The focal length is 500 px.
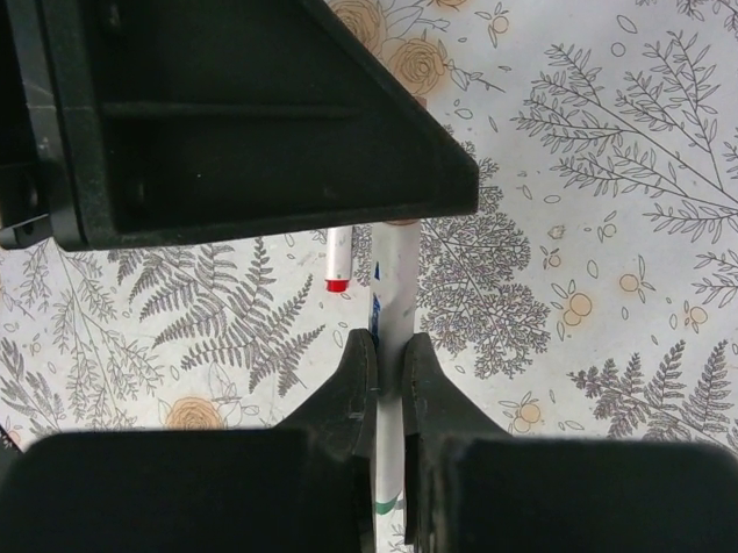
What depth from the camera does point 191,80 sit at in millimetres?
93

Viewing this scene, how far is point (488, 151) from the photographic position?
0.243 m

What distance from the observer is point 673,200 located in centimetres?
22.2

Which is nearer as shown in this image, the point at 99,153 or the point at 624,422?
the point at 99,153

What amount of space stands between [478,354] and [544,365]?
0.108 feet

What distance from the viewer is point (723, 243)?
0.218 m

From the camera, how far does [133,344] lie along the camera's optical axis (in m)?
0.310

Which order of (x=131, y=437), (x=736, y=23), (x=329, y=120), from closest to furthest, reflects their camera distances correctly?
(x=131, y=437) → (x=329, y=120) → (x=736, y=23)

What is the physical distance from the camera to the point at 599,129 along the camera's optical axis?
22.8cm

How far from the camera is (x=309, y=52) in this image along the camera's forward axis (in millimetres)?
101

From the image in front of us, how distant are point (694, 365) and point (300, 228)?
0.212 metres

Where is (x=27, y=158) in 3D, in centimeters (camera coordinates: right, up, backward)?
(-5.5, 1.9, -8.3)

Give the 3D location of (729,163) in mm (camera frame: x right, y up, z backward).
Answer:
(161, 51, -214)

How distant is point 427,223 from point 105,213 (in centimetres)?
18.4

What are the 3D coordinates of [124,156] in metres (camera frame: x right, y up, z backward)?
(-0.042, 0.021, -0.089)

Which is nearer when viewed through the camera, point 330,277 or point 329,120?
point 329,120

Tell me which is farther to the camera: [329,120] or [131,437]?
[329,120]

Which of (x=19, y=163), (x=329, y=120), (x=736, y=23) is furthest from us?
(x=736, y=23)

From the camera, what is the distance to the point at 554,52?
0.757 feet

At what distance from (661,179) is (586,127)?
0.042m

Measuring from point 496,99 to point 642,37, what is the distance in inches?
2.70

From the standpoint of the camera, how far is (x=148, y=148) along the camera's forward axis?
9.4 cm

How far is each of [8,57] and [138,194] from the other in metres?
0.027
